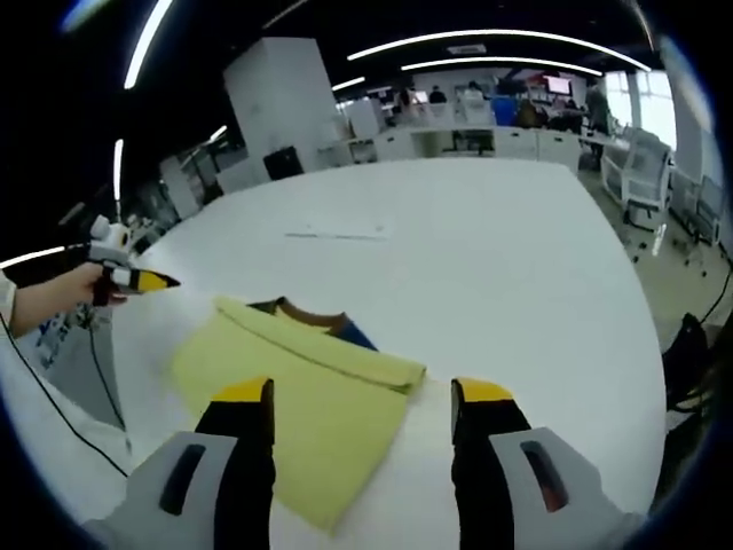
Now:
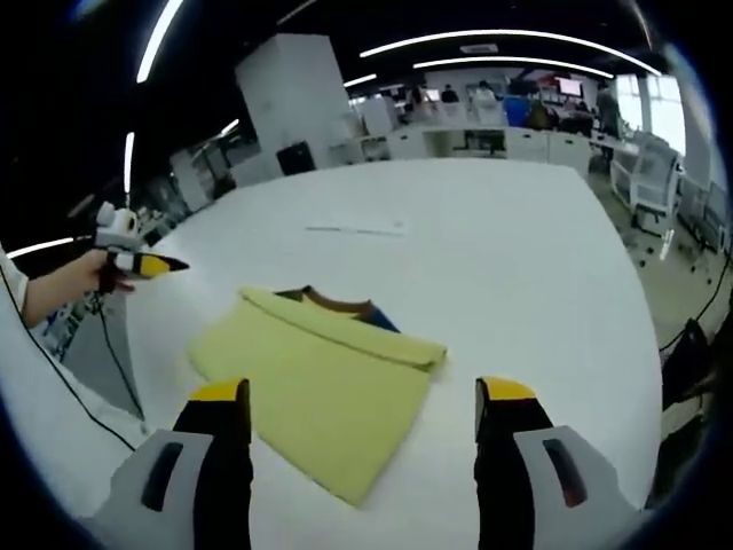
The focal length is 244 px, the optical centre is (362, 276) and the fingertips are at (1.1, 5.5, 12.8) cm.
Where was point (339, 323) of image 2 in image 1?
[312, 338]
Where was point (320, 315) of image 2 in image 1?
[293, 329]
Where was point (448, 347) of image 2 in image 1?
[427, 365]
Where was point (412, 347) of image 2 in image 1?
[388, 367]
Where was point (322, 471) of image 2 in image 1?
[295, 495]
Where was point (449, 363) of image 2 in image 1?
[430, 381]
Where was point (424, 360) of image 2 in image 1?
[400, 381]
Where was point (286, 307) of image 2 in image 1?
[260, 320]
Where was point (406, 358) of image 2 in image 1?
[380, 378]
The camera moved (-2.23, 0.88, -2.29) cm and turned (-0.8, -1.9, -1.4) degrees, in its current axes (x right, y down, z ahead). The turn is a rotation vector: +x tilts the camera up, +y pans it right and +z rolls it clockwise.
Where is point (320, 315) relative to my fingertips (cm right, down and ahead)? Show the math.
In image 1: (293, 329)
Lens distortion: too large to triangulate
Depth by eye ≈ 32.9 cm
Right of the camera ≈ -5.9 cm
Down from the camera ≈ 5.4 cm
Offset = (right, down, depth) - fingertips = (-5.9, 5.4, 32.9) - (1.1, 5.5, 12.8) = (-7.0, -0.1, 20.1) cm
Between the fingers? no
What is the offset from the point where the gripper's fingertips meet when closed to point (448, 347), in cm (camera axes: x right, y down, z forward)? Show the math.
In image 1: (427, 365)
Lens distortion: small
With the camera's turn undone = (427, 365) rotated by (0.8, 1.9, 1.4) degrees = (433, 364)
Parallax in y = 364 - 347 = 17 px
Pixels from centre = 364 - 276 = 88 px
Depth = (focal length * move down - pixels from centre * move ahead) / parallax = (244 * 0.88 - 88 * (-2.29)) / 17 = (214.72 - (-201.52)) / 17 = 416.24 / 17 = 24.5 cm
Right of the camera ≈ 9.3 cm
Down from the camera ≈ 7.8 cm
Offset = (right, down, depth) - fingertips = (9.3, 7.8, 24.5) - (1.1, 5.5, 12.8) = (8.2, 2.3, 11.7) cm
Between the fingers? no
